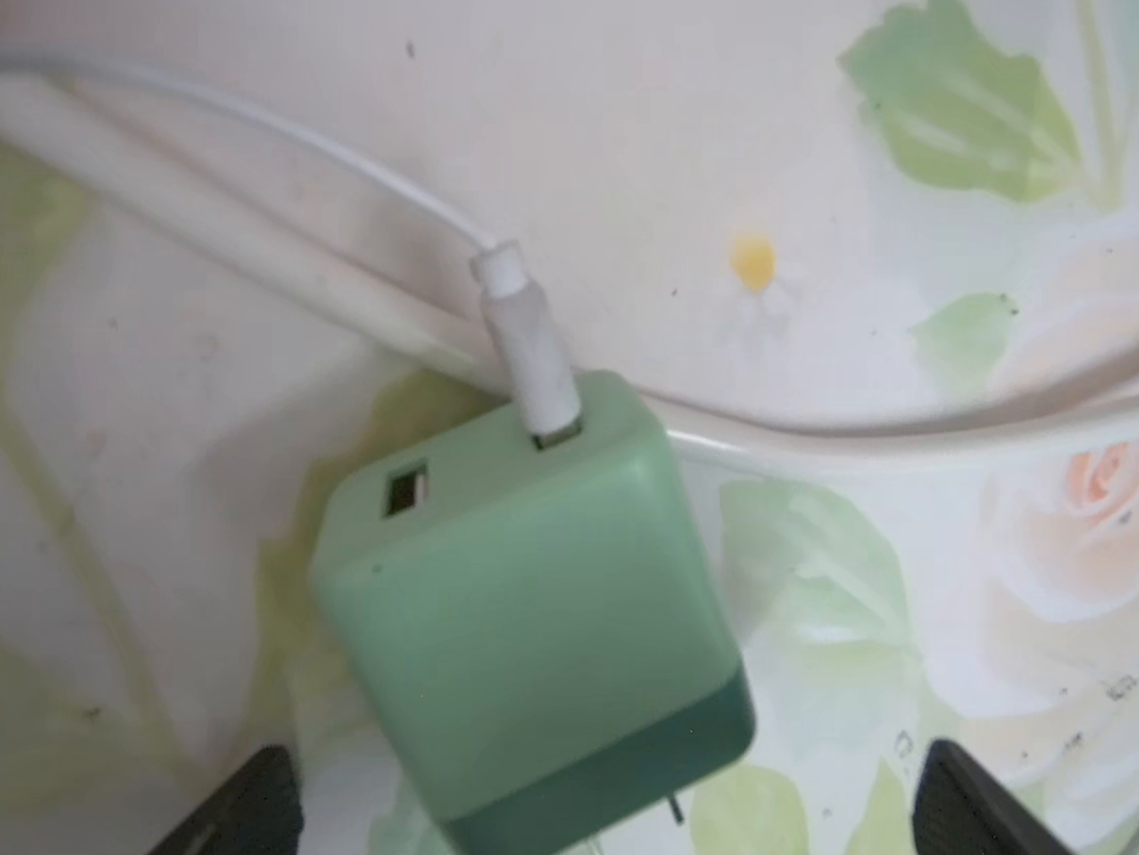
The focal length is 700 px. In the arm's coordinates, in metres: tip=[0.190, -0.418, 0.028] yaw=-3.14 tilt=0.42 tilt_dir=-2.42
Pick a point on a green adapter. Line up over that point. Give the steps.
Green adapter: at (515, 597)
Where the gripper would land: (615, 788)
Offset right in the picture: about -0.015 m
Offset up in the picture: about 0.033 m
Picture right, in the arm's axes = (cos(yaw), sin(yaw)) = (cos(-3.14), sin(-3.14)) = (-1.000, -0.002)
Picture up, in the arm's axes = (-sin(yaw), cos(yaw)) = (0.002, -1.000)
Move = offset right * picture right + offset up * picture up = -0.015 * (-1.000, -0.002) + 0.033 * (0.002, -1.000) = (0.015, -0.033) m
Target = tip + move = (0.190, -0.418) + (0.015, -0.033) = (0.205, -0.451) m
Distance to move = sqrt(0.015^2 + (-0.033)^2) = 0.036 m
Lined up to begin with (within 0.02 m)? 0.036 >= 0.02, so no
